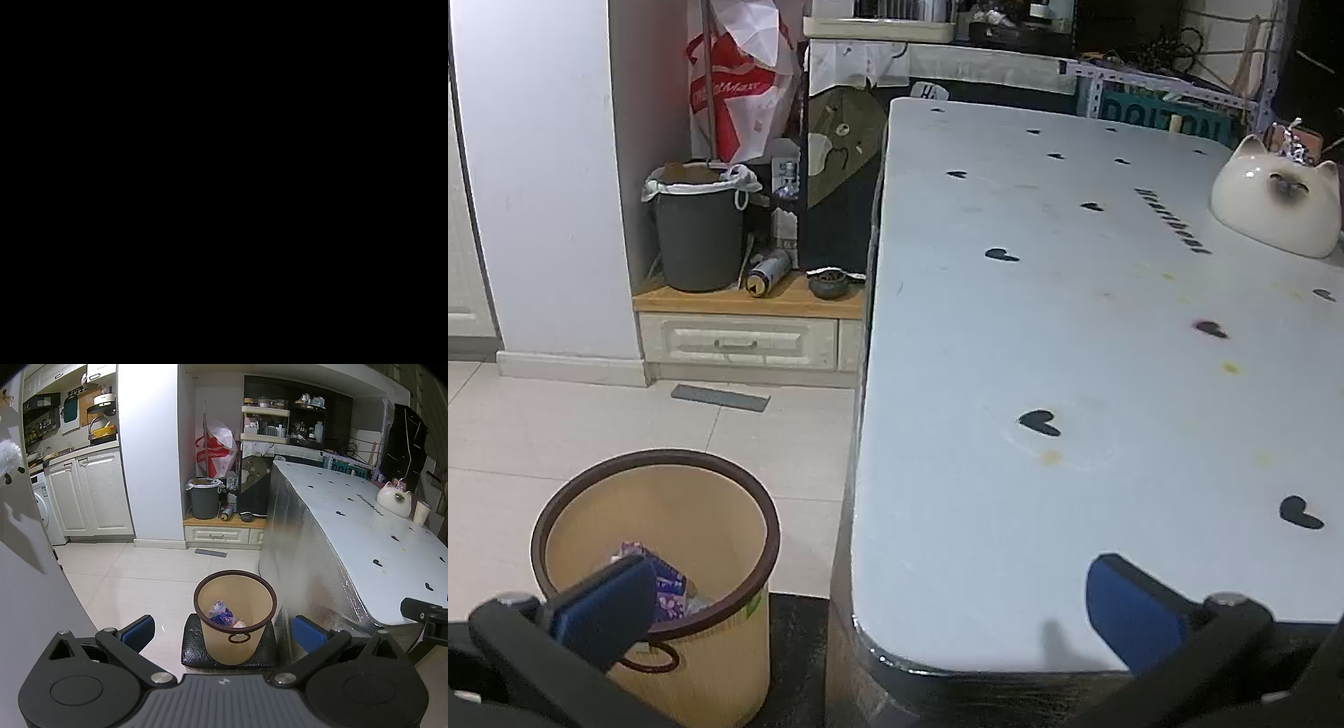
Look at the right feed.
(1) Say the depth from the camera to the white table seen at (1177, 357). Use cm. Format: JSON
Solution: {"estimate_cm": 45.8}
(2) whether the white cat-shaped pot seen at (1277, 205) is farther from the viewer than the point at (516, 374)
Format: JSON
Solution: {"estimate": false}
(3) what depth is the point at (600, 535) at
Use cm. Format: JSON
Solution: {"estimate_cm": 66.1}
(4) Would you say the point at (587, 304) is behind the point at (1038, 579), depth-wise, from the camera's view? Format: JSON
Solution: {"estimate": true}
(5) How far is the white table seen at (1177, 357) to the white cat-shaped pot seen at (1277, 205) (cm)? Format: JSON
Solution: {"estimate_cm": 38.3}
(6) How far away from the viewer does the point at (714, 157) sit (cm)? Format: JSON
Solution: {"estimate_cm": 162.9}
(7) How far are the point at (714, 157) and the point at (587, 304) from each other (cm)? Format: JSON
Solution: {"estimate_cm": 49.6}
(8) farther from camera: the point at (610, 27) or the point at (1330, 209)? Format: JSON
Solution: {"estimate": "point at (610, 27)"}
